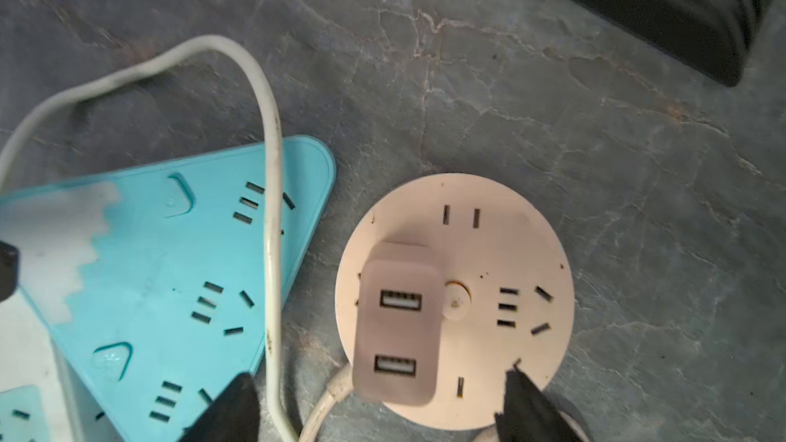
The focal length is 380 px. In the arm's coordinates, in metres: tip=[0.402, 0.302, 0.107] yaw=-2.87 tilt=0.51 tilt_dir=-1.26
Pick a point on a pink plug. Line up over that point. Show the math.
Pink plug: at (395, 327)
Where the gripper would land: (376, 369)
Gap right in the picture ~ 0.005 m
Gap up in the picture ~ 0.012 m
Picture right, in the arm's axes = (cos(yaw), sin(yaw)) = (cos(-2.87), sin(-2.87)) = (-0.963, -0.268)
Picture up, in the arm's axes = (-sin(yaw), cos(yaw)) = (0.268, -0.963)
Move = gap right * picture right + gap up * picture up = 0.005 * (-0.963, -0.268) + 0.012 * (0.268, -0.963) = (-0.002, -0.013) m
Target = tip + move = (0.402, 0.302) + (-0.002, -0.013) = (0.400, 0.289) m
Distance to move = sqrt((-0.002)**2 + (-0.013)**2) = 0.013 m
Lined up already (within 0.02 m)? 0.013 < 0.02, so yes
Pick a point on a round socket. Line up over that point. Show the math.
Round socket: at (494, 239)
Where the gripper would land: (376, 369)
Gap right in the picture ~ 0.050 m
Gap up in the picture ~ 0.033 m
Picture right, in the arm's axes = (cos(yaw), sin(yaw)) = (cos(-2.87), sin(-2.87)) = (-0.963, -0.268)
Picture up, in the arm's axes = (-sin(yaw), cos(yaw)) = (0.268, -0.963)
Move = gap right * picture right + gap up * picture up = 0.050 * (-0.963, -0.268) + 0.033 * (0.268, -0.963) = (-0.039, -0.045) m
Target = tip + move = (0.402, 0.302) + (-0.039, -0.045) = (0.363, 0.257) m
Distance to move = sqrt((-0.039)**2 + (-0.045)**2) = 0.060 m
Lined up already (within 0.02 m)? 0.060 >= 0.02, so no
